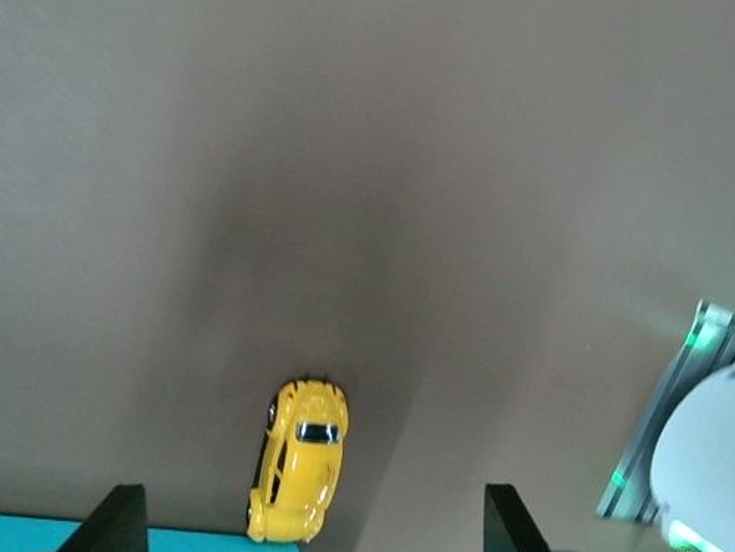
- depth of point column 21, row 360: 28.9 centimetres
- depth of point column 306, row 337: 34.1 centimetres
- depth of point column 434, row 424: 39.0 centimetres
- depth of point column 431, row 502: 40.7 centimetres
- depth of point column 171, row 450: 33.1 centimetres
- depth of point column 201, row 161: 29.4 centimetres
